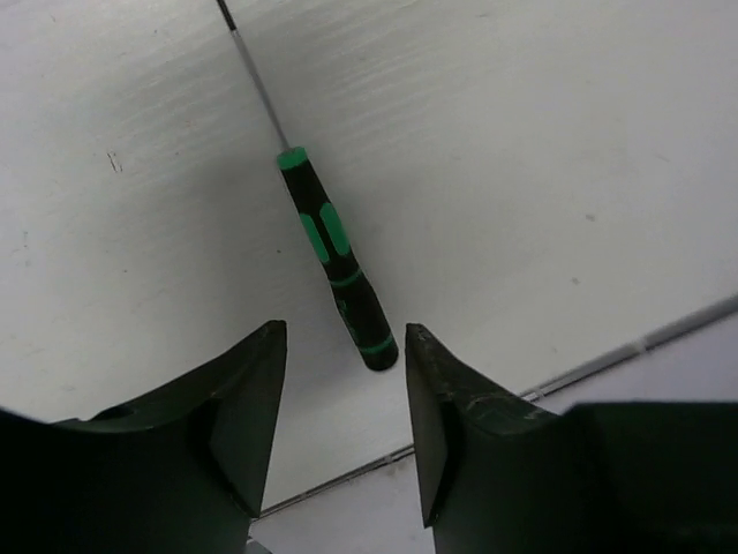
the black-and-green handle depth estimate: 17.5 centimeters.
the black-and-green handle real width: 1.2 centimeters.
